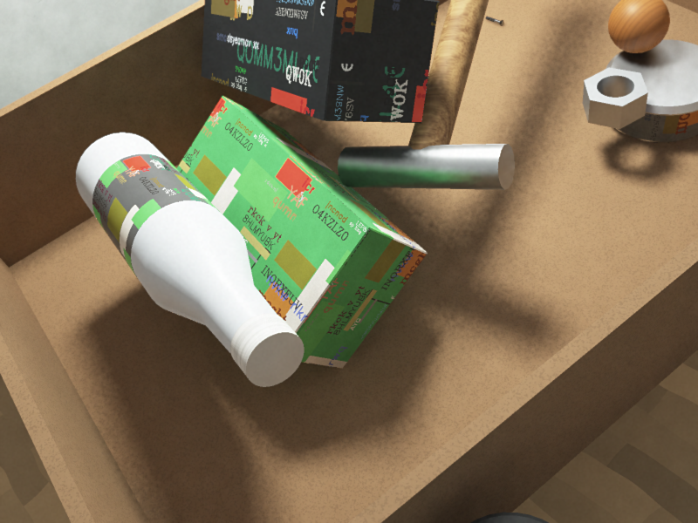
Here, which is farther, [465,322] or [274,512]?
[465,322]

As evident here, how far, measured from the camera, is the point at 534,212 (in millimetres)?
524

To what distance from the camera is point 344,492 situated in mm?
421

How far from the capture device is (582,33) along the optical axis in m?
0.637

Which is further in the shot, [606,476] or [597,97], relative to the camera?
[597,97]

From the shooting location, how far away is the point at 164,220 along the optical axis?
1.283ft

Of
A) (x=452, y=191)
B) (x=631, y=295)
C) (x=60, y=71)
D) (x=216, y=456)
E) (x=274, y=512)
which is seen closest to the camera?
(x=631, y=295)

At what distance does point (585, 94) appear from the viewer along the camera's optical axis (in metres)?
0.516

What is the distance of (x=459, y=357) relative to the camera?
1.515 feet

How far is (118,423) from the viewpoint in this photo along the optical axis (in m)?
0.476

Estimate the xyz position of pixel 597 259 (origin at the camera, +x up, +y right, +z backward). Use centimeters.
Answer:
(0.1, 16.6, -48.9)

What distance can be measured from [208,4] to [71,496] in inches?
14.50

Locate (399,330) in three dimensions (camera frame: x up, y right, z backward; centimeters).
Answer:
(-4.6, 3.3, -48.2)

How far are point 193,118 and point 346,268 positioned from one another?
0.263 metres

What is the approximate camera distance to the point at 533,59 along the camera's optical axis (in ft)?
2.055

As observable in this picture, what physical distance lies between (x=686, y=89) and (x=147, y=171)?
1.242 ft

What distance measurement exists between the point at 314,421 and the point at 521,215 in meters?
0.209
